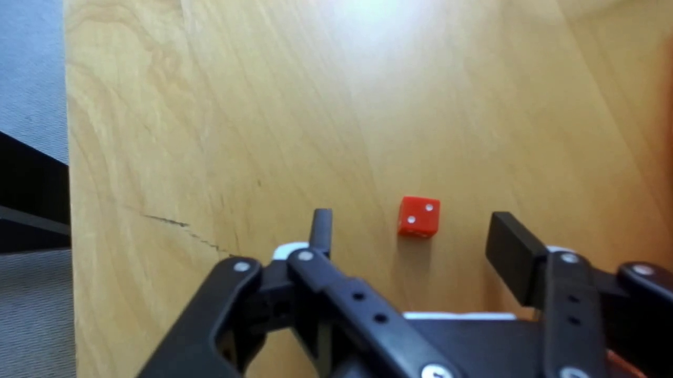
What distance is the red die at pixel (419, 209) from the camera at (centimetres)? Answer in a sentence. Looking through the camera, the red die at pixel (419, 209) is about 16.4 cm away.
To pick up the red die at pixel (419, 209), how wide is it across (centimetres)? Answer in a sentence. The red die at pixel (419, 209) has a width of 1.6 cm.
